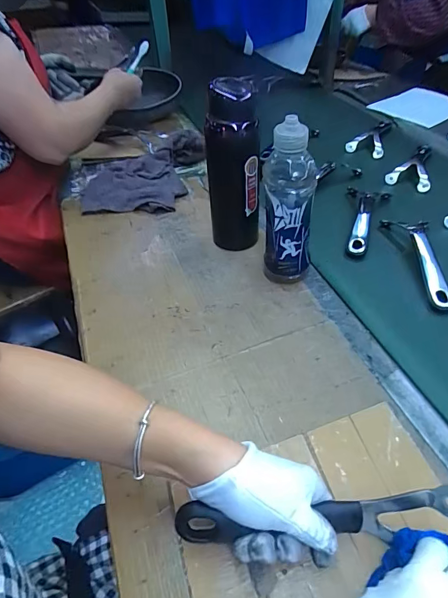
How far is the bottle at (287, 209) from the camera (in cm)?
51.9
